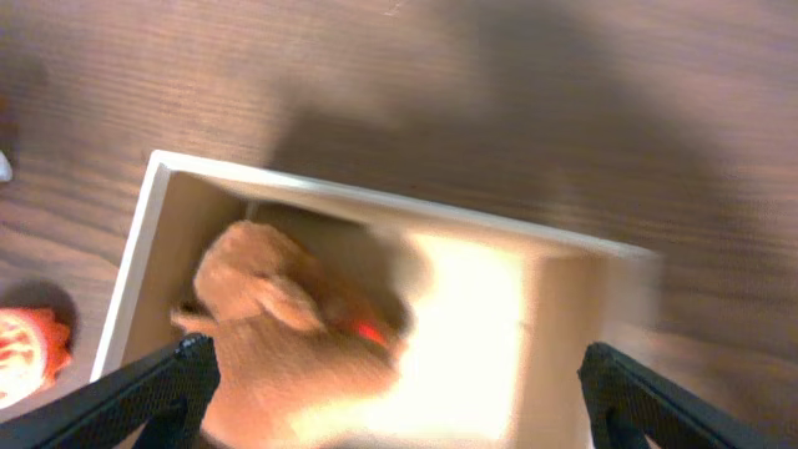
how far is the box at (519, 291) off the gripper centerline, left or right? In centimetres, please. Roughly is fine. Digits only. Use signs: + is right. +7
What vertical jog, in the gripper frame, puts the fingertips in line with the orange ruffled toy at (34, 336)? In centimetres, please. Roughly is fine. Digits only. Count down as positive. +8
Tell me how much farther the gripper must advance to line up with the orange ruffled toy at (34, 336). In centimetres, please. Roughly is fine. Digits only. 10
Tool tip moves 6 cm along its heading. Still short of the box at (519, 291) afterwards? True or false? true
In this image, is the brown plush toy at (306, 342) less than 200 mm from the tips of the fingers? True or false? true
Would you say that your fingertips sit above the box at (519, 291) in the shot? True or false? false
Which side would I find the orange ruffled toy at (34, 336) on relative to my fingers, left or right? left
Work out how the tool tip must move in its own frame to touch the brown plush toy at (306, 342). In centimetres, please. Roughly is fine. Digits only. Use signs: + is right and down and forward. (-4, +5, +6)
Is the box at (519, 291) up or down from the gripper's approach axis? down
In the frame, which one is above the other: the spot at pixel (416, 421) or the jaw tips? the jaw tips
